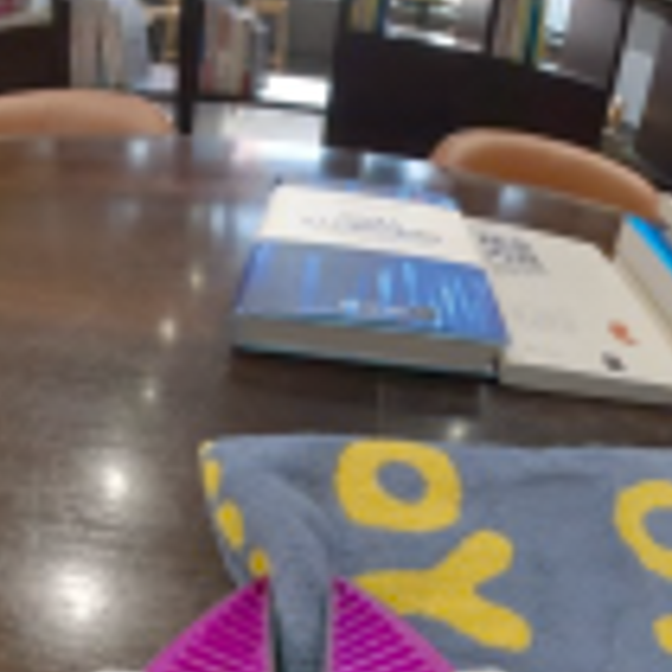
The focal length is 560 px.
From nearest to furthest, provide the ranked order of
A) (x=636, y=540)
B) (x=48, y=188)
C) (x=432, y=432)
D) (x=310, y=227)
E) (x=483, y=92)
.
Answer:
(x=636, y=540), (x=432, y=432), (x=310, y=227), (x=48, y=188), (x=483, y=92)

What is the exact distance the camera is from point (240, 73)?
49.77 inches

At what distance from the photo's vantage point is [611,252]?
0.502 metres

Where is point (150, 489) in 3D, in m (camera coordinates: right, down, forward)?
(-0.077, 0.064, 0.219)

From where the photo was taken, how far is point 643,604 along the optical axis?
0.183 meters

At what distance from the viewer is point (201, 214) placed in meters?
0.432

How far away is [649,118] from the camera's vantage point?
1.618 m

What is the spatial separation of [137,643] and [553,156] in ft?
2.418

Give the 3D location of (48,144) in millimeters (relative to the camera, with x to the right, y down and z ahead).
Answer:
(-318, -221, 543)

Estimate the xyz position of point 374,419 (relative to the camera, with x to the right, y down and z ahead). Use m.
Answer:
(0.019, 0.041, 0.273)

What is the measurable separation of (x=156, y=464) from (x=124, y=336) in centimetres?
9.5

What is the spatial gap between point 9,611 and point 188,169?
1.424 ft

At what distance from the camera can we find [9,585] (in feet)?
0.555

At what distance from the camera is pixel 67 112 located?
25.12 inches

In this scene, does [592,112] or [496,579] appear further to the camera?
[592,112]

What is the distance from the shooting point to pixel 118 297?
32.6cm

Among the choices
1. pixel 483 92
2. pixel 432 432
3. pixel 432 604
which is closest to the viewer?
pixel 432 604

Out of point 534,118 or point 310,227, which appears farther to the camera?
point 534,118

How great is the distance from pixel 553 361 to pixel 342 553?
6.99 inches

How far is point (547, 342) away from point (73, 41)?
143.9 centimetres

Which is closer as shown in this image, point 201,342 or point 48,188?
point 201,342

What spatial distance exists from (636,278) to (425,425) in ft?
0.878

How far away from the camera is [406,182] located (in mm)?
552
